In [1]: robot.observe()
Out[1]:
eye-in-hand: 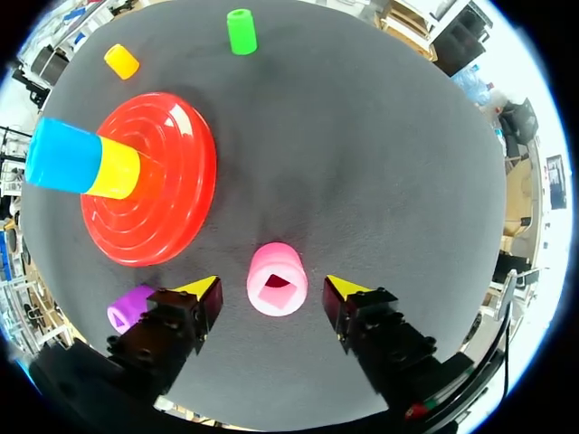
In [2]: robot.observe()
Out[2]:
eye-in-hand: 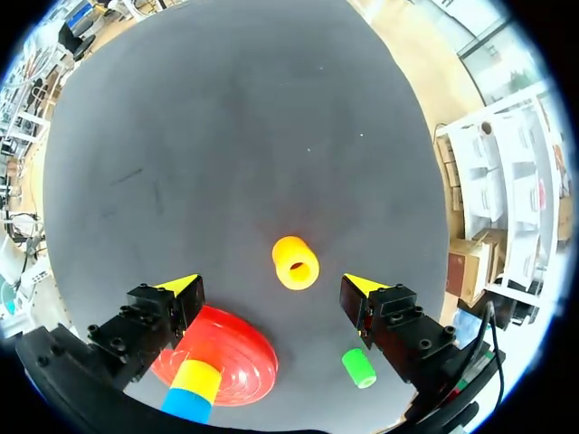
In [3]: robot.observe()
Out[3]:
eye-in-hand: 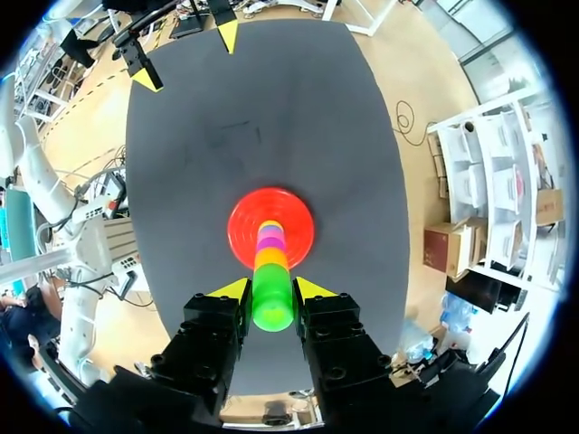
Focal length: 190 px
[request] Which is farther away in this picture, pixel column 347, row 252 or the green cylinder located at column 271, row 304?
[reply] pixel column 347, row 252
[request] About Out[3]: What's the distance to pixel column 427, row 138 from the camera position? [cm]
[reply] 111.9
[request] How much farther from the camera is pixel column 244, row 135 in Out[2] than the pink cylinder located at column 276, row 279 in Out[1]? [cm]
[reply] 5.6
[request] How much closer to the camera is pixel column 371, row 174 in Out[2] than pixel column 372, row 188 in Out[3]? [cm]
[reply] 21.9
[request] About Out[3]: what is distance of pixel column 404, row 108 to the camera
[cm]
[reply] 109.6
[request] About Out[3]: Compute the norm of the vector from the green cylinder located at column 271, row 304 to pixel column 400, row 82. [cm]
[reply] 180.1
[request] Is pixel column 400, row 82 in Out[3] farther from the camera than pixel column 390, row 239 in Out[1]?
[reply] Yes.
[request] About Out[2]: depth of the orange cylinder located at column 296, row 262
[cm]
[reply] 11.9
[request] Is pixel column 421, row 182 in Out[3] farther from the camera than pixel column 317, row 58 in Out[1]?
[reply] Yes.
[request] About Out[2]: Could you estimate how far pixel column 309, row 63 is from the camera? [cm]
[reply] 16.0
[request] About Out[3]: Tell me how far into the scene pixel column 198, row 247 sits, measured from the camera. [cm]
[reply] 38.1
